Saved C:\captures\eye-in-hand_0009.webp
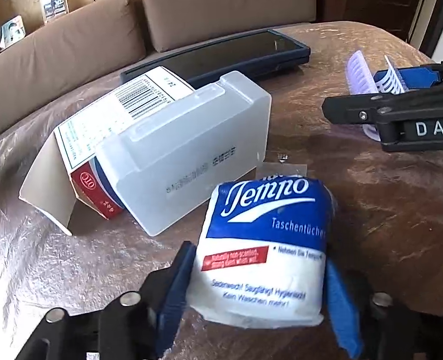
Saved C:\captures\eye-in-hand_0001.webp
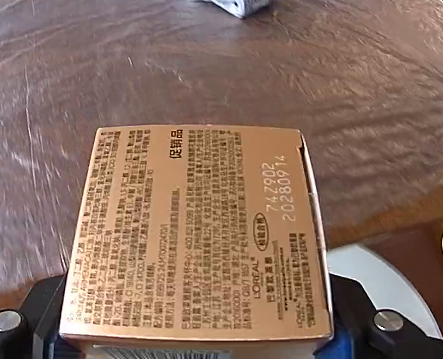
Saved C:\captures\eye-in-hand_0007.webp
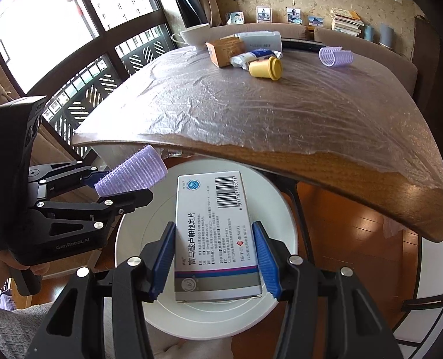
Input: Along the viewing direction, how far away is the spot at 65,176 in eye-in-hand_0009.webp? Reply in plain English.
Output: The z-distance from the camera to the spot at 65,176 in eye-in-hand_0009.webp is 13.3 cm.
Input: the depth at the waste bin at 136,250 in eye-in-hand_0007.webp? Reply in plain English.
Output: The estimated depth of the waste bin at 136,250 in eye-in-hand_0007.webp from the camera is 27.3 cm.
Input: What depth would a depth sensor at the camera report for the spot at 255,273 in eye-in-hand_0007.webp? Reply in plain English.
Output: The z-distance from the camera to the spot at 255,273 in eye-in-hand_0007.webp is 9.4 cm.
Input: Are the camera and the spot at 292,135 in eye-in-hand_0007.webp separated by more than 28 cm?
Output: no
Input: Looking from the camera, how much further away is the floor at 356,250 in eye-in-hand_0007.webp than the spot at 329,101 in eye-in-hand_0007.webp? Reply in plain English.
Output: Compared with the spot at 329,101 in eye-in-hand_0007.webp, the floor at 356,250 in eye-in-hand_0007.webp is farther from the lens by 52.5 cm.
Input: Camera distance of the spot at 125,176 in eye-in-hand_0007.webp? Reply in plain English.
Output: The estimated depth of the spot at 125,176 in eye-in-hand_0007.webp from the camera is 15.2 cm.
